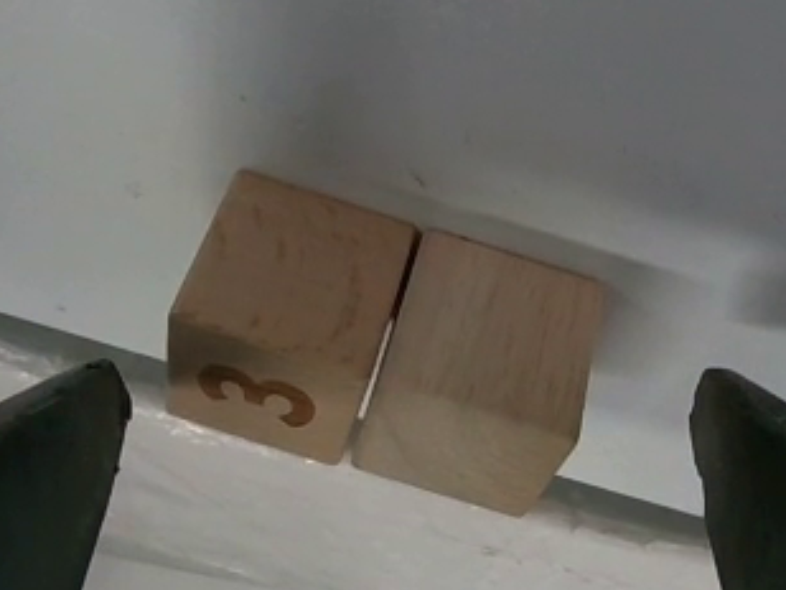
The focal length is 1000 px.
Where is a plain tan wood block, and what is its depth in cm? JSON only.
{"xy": [474, 418], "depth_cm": 14.5}
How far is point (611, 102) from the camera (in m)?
0.13
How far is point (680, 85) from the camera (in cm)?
12.5
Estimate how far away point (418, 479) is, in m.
0.16
